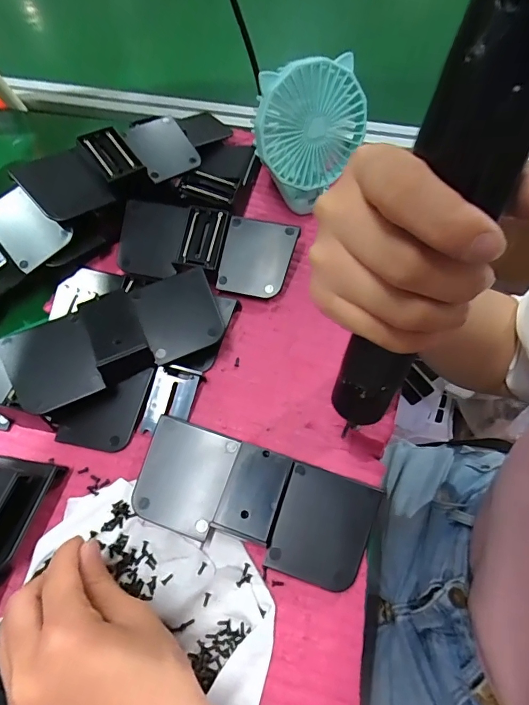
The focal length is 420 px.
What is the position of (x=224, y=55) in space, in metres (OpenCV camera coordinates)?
(-0.103, -0.770, 1.091)

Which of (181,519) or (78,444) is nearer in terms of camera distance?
(181,519)

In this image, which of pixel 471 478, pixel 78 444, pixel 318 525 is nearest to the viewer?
pixel 318 525

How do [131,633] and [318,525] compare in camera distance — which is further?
[318,525]

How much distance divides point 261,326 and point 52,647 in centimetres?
26.1

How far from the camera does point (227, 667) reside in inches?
9.91

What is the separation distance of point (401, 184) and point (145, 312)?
249 millimetres

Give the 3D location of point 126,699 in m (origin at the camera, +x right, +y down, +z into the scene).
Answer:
(-0.063, 0.158, 0.191)

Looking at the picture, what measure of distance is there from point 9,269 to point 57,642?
299mm

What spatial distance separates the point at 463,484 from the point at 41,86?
2.352 ft

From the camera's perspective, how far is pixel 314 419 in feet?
1.086

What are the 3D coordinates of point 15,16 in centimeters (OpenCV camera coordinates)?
(-100.2, -135.4, 169.6)

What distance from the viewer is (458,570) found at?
0.391 meters

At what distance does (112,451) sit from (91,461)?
0.054ft

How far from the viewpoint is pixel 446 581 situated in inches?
15.45

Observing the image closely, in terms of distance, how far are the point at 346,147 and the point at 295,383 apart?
0.221 m

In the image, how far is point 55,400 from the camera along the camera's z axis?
30.8 centimetres

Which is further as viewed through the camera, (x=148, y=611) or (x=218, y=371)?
(x=218, y=371)

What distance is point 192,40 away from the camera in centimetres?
112.2

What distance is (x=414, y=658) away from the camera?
16.26 inches

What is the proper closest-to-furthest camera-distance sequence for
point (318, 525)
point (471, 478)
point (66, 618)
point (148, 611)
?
point (66, 618) < point (148, 611) < point (318, 525) < point (471, 478)

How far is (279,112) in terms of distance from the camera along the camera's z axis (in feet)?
1.140

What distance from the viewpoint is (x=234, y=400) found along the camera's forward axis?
344 mm
